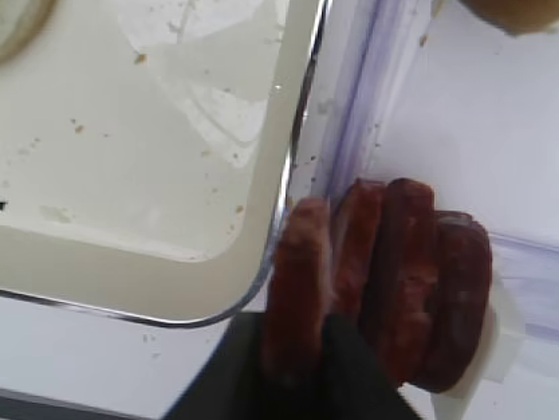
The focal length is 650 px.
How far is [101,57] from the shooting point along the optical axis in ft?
0.650

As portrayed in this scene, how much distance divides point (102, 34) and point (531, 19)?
0.408 ft

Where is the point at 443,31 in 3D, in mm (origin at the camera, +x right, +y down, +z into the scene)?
(48, -53, 191)

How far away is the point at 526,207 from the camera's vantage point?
21.3 cm

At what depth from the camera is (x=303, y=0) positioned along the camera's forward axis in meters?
0.189

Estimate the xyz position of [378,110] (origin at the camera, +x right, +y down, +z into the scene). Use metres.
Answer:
(0.031, -0.031, 0.202)

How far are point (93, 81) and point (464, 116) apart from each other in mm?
115

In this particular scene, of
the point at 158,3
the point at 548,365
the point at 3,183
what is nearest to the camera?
the point at 158,3

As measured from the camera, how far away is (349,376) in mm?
94

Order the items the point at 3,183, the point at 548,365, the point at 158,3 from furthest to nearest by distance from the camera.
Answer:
the point at 548,365
the point at 3,183
the point at 158,3

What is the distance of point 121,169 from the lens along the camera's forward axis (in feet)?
0.699

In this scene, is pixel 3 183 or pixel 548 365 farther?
pixel 548 365

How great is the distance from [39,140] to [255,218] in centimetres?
7.3

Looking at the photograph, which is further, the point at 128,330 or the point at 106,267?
the point at 128,330

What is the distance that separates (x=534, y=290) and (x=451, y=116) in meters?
0.070

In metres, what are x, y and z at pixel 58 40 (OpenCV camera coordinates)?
(-0.066, -0.051, 0.197)

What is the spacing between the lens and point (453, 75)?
0.645ft

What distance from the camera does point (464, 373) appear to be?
167mm

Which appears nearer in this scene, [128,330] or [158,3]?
[158,3]

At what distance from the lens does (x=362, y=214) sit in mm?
170

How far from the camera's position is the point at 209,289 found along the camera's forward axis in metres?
0.216

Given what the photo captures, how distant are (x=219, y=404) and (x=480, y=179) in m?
0.147
